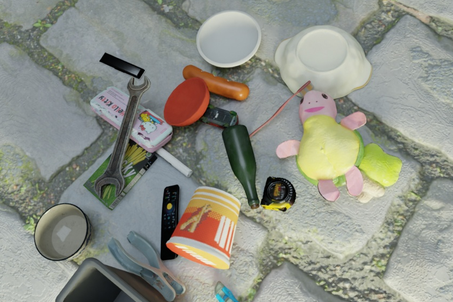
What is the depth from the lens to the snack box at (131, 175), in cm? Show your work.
Edge pixels: (142, 147), (97, 197)
True span across the line of sight ≈ 14.6 cm
Apparent span = √((142 − 97)² + (197 − 147)²) = 67 px
Focal length ≈ 490 px
Depth = focal length × true span ÷ apparent span = 490 × 14.6 ÷ 67 = 106.8 cm
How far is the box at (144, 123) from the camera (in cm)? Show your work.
Edge pixels: (98, 93), (166, 143)
True span across the line of sight ≈ 18.7 cm
Apparent span = √((166 − 98)² + (143 − 93)²) = 84 px
Depth = focal length × true span ÷ apparent span = 490 × 18.7 ÷ 84 = 109.1 cm
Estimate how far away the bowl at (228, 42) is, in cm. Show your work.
Edge pixels: (196, 39), (261, 39)
True span across the line of sight ≈ 15.0 cm
Apparent span = 261 − 196 = 65 px
Depth = focal length × true span ÷ apparent span = 490 × 15.0 ÷ 65 = 113.1 cm
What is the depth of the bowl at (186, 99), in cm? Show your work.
Edge pixels: (186, 79), (186, 125)
True span across the line of sight ≈ 10.1 cm
Apparent span = 125 − 79 = 46 px
Depth = focal length × true span ÷ apparent span = 490 × 10.1 ÷ 46 = 107.6 cm
